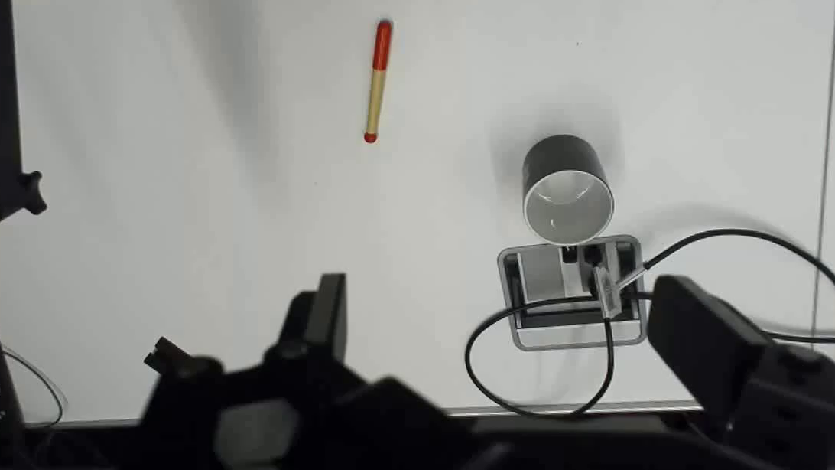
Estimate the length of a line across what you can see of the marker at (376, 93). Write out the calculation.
True size ≈ 13.5 cm
Endpoints: (370, 143), (385, 20)
Size in pixels = √((385 − 370)² + (143 − 20)²) = 124 px
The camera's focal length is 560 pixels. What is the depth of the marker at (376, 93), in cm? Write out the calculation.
Depth = focal length × true size ÷ size in pixels = 560 × 13.5 ÷ 124 = 61.0 cm
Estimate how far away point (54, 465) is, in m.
1.164
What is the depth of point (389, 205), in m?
0.697
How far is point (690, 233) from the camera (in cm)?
62.7
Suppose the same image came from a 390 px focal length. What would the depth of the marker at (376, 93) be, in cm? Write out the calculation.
Depth = focal length × true size ÷ size in pixels = 390 × 13.5 ÷ 124 = 42.5 cm
